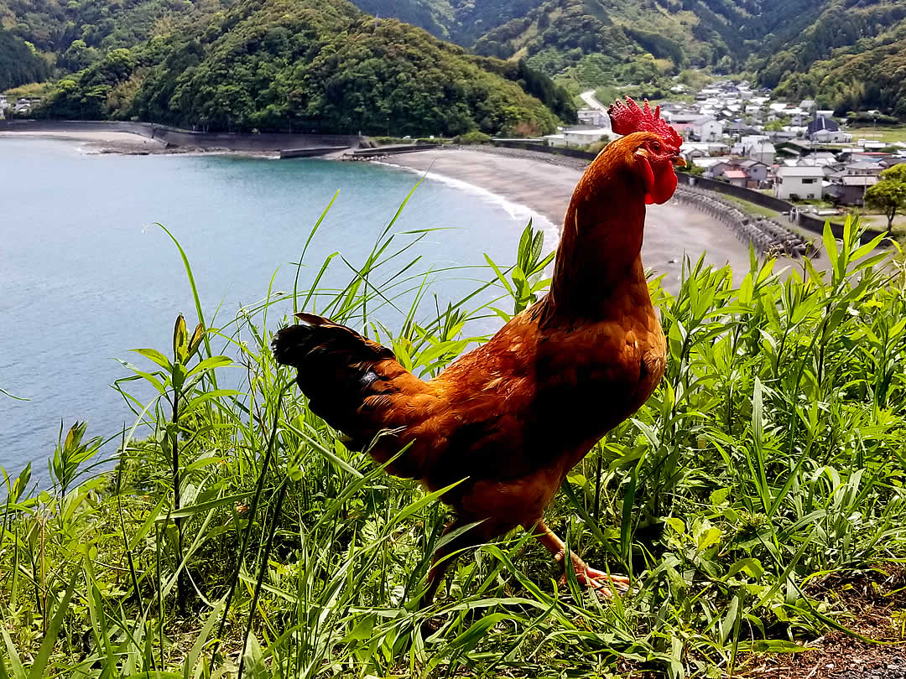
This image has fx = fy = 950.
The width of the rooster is sixteen inches.
